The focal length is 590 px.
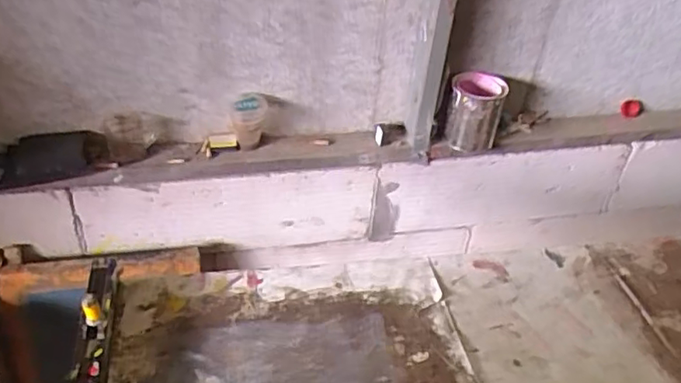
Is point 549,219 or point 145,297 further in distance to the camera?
point 549,219

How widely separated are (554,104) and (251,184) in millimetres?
705

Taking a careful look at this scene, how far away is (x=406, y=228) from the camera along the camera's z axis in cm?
133.2

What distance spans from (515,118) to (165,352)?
98.0cm

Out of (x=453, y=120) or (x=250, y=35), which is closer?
(x=250, y=35)

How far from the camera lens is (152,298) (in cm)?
65.6

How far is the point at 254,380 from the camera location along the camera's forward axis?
58.7 centimetres

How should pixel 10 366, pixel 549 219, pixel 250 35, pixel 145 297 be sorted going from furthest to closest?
pixel 549 219, pixel 10 366, pixel 250 35, pixel 145 297

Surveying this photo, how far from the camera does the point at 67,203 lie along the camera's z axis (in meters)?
1.10

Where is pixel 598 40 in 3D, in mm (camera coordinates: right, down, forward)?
(550, -322, 1270)

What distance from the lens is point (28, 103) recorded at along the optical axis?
1.03m

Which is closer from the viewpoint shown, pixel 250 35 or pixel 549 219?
pixel 250 35

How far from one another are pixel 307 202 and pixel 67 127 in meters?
0.48

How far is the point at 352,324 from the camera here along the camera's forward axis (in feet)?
2.14

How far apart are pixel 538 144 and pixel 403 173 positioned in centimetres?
31.2

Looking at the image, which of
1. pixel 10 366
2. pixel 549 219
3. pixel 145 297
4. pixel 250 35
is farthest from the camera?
pixel 549 219

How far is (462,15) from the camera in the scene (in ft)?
3.59

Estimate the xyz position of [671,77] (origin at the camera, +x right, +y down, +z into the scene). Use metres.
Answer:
(0.756, -0.261, 1.364)

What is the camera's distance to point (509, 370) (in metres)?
0.62

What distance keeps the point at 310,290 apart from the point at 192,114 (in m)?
0.57

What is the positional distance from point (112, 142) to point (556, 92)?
3.087 feet

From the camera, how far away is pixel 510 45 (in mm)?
1207

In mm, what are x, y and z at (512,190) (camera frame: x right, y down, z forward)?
(390, -2, 1349)
